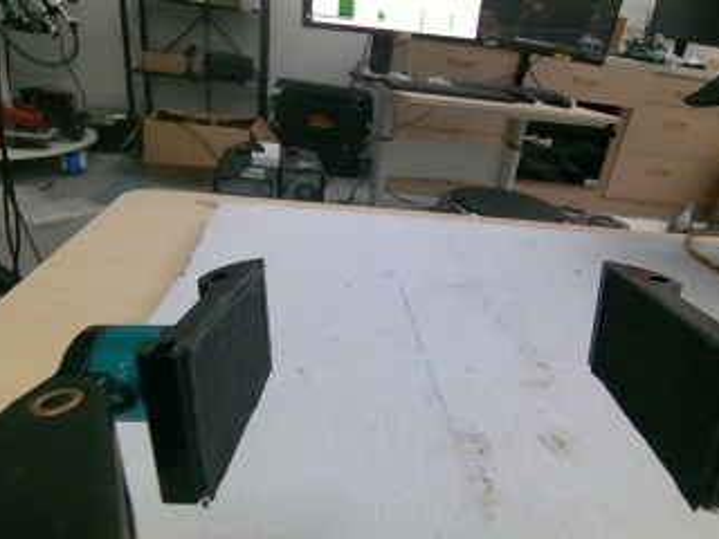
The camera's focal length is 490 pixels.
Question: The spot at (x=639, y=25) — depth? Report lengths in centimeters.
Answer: 286.4 cm.

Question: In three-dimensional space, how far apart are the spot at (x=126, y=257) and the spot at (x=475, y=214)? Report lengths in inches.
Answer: 39.0 in.

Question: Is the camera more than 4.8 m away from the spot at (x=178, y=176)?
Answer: No.

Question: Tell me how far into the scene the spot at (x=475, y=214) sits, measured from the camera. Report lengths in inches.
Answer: 48.2 in.

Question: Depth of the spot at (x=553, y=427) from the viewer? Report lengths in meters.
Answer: 0.209 m.

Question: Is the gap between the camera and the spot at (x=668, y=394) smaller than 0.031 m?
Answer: No.

